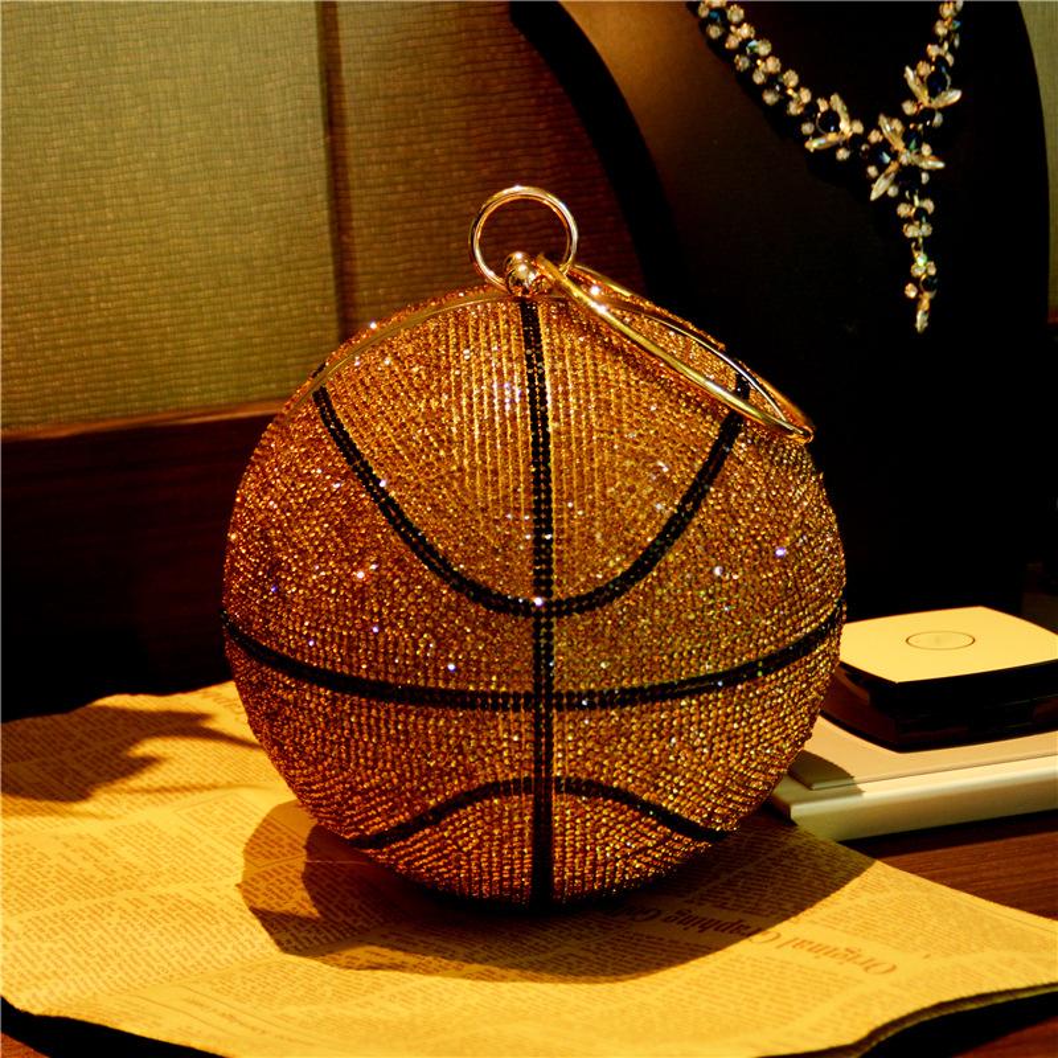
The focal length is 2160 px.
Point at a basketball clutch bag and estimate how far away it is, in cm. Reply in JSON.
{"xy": [530, 585], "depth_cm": 50.3}
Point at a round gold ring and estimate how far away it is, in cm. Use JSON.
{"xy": [761, 415], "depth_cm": 52.6}
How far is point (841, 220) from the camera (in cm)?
70.4
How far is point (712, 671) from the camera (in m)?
0.513
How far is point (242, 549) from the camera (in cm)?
54.7
